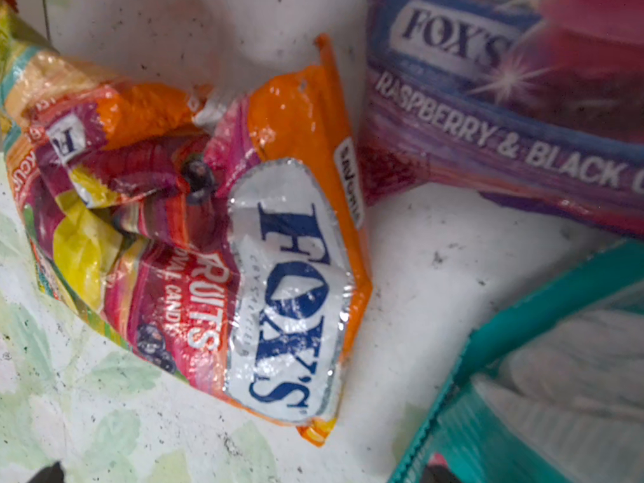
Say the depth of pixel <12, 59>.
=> roughly 9.6 centimetres
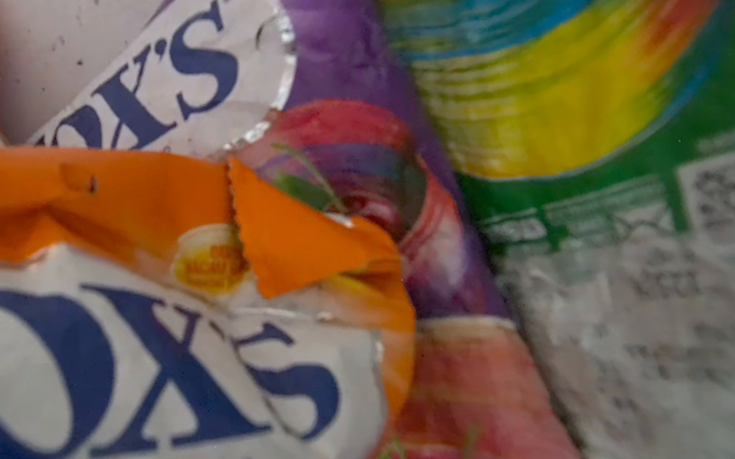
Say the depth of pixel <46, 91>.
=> roughly 14.3 centimetres
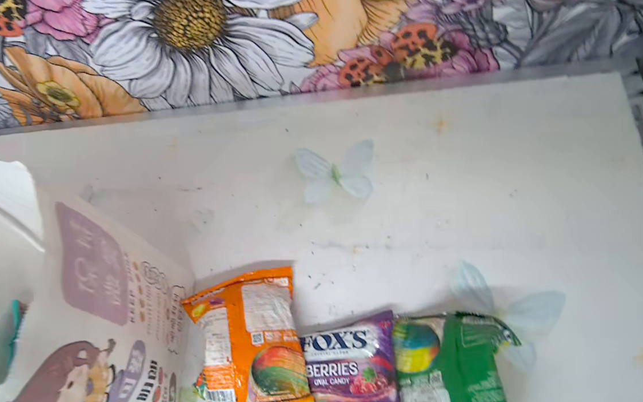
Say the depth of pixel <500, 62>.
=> roughly 57.8 centimetres
